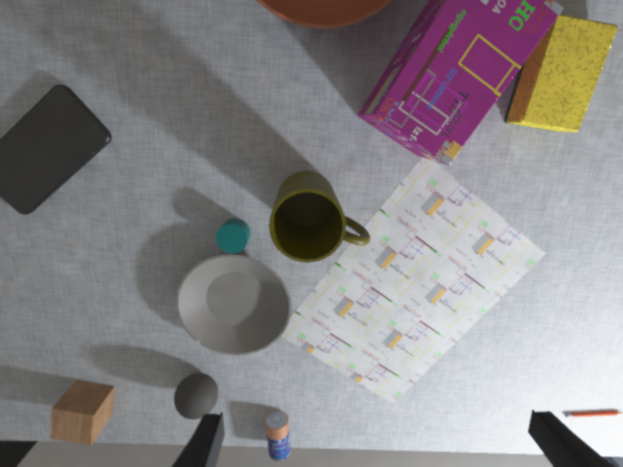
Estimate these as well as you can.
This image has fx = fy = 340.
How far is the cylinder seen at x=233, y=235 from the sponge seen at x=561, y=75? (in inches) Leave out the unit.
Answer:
14.8
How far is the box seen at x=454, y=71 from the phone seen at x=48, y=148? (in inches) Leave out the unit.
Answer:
16.3
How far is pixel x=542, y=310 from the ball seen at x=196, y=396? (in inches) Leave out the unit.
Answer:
18.6
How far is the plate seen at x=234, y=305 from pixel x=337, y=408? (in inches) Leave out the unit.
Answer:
8.9
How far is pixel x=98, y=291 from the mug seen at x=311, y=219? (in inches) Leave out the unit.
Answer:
11.3
